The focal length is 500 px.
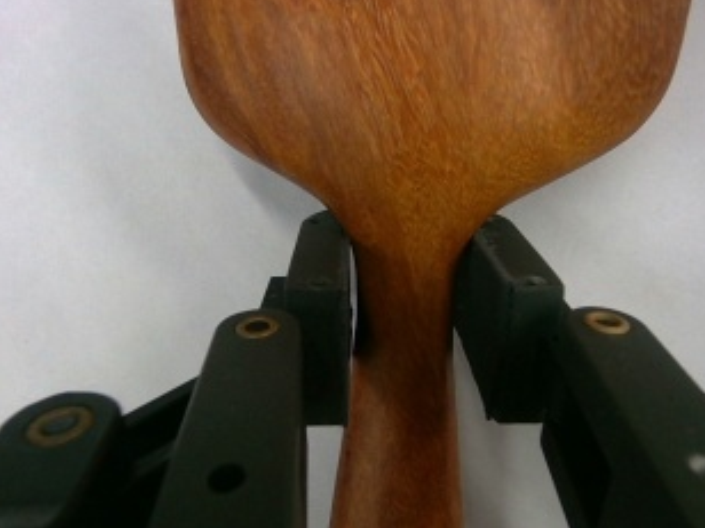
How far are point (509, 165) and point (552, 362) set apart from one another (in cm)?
3.0

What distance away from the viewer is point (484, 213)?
80 mm

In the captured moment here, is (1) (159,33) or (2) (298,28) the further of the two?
(1) (159,33)

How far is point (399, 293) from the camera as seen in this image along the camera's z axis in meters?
0.084

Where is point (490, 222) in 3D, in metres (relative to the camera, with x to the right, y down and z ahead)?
(0.025, -0.007, 0.088)

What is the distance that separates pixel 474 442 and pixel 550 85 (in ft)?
0.259

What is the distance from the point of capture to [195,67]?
7.8 centimetres

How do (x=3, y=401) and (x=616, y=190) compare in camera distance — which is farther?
(x=3, y=401)

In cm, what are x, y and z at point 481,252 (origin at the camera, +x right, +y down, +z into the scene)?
(2.1, -0.2, 7.9)

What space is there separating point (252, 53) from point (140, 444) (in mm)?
56

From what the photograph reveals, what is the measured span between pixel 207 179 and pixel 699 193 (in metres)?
0.108

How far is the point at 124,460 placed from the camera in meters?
0.058

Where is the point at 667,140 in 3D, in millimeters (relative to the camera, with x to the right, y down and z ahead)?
(66, -26, 102)

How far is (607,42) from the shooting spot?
0.218 ft

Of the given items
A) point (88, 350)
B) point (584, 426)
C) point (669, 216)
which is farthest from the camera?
point (88, 350)

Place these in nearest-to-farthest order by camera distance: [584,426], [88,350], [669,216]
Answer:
[584,426] → [669,216] → [88,350]

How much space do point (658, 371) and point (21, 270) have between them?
0.138 m

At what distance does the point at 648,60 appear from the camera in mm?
67

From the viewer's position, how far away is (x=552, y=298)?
6.9 centimetres

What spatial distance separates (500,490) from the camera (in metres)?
0.112

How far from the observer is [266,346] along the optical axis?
6.5 cm

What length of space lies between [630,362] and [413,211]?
0.037m

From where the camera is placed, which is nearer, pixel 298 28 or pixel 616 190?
pixel 298 28
